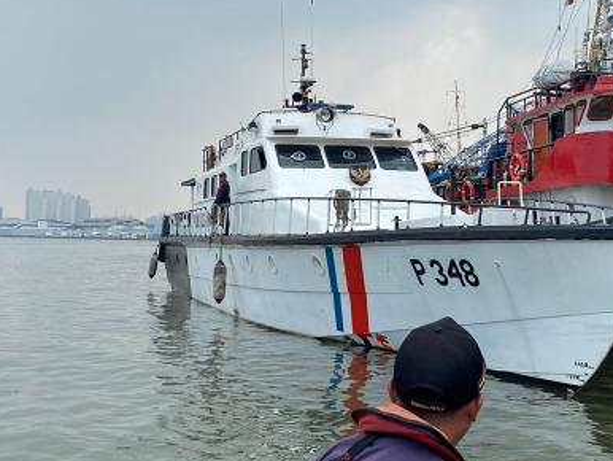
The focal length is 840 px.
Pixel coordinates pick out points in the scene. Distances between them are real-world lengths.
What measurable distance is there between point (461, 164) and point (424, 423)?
934 inches

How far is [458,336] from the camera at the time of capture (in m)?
2.00

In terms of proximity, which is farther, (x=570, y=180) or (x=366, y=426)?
(x=570, y=180)

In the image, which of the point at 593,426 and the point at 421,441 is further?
the point at 593,426

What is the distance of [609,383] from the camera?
10.8 meters

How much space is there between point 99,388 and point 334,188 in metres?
5.88

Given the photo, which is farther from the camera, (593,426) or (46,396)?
(46,396)

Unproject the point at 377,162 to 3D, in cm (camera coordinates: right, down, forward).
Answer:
(134, -128, 1579)

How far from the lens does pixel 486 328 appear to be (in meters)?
10.8

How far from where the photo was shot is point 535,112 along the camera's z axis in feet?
64.2

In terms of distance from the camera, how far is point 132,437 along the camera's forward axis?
336 inches

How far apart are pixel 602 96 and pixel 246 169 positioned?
7556mm

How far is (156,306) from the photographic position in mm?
24298

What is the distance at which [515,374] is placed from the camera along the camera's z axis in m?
10.6

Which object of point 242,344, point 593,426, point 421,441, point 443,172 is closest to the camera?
point 421,441

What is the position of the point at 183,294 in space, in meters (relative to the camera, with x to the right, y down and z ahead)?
(-3.55, 1.86, 25.43)

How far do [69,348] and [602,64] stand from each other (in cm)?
1582

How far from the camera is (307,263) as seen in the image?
1352cm

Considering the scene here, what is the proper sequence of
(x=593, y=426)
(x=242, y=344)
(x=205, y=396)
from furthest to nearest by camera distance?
(x=242, y=344), (x=205, y=396), (x=593, y=426)

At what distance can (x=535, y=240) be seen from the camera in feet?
32.2

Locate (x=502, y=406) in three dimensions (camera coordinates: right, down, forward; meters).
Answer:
(2.20, 1.97, 9.38)

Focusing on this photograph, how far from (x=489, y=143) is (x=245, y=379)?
14882 mm

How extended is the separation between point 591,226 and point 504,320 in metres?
1.79
